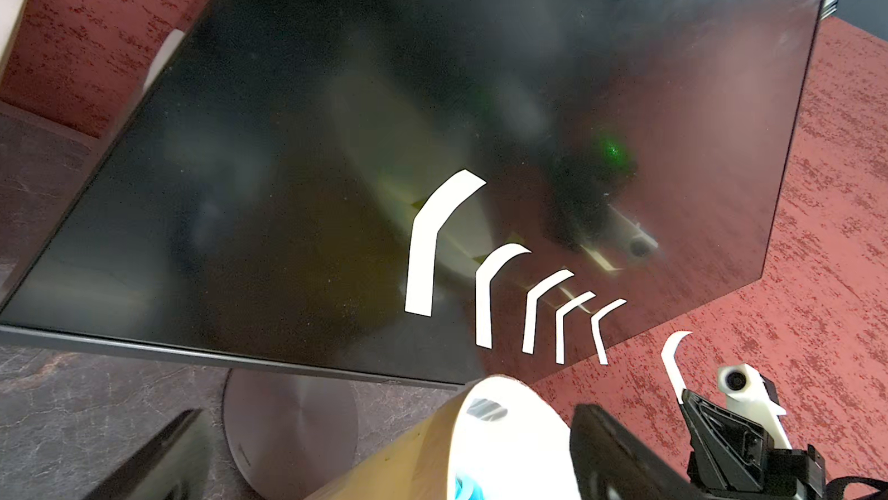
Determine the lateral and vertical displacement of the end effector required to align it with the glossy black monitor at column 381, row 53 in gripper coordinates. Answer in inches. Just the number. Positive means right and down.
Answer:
[-0.1, -3.0]
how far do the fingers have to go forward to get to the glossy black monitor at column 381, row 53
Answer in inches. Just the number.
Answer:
2.7
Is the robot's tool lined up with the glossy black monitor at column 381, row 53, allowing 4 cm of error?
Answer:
No.
